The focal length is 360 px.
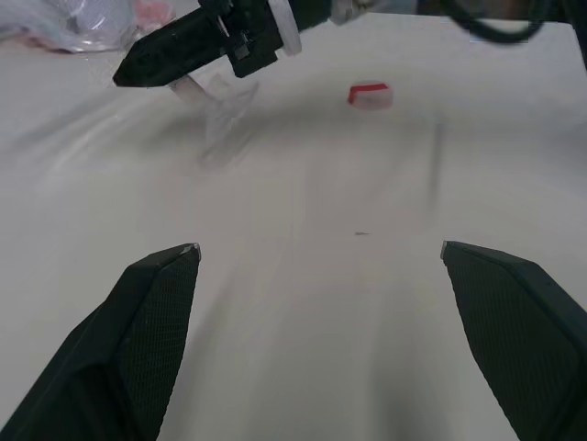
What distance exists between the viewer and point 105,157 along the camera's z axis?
289mm

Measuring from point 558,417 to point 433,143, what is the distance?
0.254 m

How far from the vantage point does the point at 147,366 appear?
6.7 centimetres

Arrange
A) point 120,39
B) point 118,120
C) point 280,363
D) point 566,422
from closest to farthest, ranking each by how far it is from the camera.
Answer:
point 566,422 < point 280,363 < point 118,120 < point 120,39

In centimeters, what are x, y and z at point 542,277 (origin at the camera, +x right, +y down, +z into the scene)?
(5.0, 1.2, 7.2)

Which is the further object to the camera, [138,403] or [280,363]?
[280,363]

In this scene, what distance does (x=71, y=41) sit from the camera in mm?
493

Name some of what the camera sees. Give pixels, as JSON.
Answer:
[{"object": "red band", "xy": [369, 87]}]

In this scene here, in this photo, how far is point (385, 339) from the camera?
0.152 metres

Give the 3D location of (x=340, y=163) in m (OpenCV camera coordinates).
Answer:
(0.035, -0.041, 0.270)

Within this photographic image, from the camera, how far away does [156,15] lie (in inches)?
23.77

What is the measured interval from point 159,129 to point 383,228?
0.719 ft

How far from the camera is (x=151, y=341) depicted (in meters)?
0.069

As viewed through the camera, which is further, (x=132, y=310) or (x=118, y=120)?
(x=118, y=120)

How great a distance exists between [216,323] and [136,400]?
0.108 m

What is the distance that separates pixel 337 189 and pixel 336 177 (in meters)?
0.014

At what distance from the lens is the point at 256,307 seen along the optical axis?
176 millimetres

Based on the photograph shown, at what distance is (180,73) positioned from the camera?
9.81 inches
